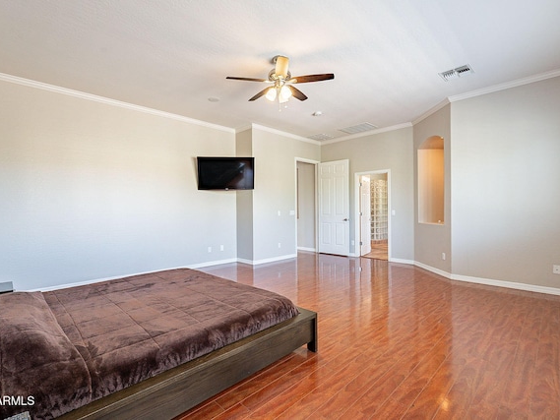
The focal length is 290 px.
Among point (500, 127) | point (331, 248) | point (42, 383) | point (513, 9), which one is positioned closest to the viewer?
point (42, 383)

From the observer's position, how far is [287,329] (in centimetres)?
222

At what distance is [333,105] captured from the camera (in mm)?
5029

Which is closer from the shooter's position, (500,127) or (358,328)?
(358,328)

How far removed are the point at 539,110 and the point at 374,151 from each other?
3.03 m

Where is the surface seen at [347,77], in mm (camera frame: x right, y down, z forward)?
(934, -1829, 3946)

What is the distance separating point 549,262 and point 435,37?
345cm

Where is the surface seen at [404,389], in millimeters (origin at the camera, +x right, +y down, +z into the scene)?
(849, 1227, 1966)

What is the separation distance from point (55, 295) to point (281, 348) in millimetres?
1976

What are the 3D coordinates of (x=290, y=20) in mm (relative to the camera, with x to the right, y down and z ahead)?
(103, -1823, 2749)

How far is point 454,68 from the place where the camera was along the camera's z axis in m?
3.78

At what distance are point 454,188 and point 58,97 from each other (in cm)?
637

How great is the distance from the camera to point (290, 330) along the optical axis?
88.7 inches

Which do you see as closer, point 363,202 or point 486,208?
point 486,208

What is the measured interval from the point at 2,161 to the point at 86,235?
141 centimetres

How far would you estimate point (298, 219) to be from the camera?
841cm

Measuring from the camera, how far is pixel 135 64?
3537 mm

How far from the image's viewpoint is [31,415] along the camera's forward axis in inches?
46.2

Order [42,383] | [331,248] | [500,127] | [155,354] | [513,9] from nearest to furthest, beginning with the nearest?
[42,383], [155,354], [513,9], [500,127], [331,248]

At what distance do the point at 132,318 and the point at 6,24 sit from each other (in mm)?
3120

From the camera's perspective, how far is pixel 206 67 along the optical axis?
364 centimetres

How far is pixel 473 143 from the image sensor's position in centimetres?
464

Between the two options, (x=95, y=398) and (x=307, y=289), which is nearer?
(x=95, y=398)
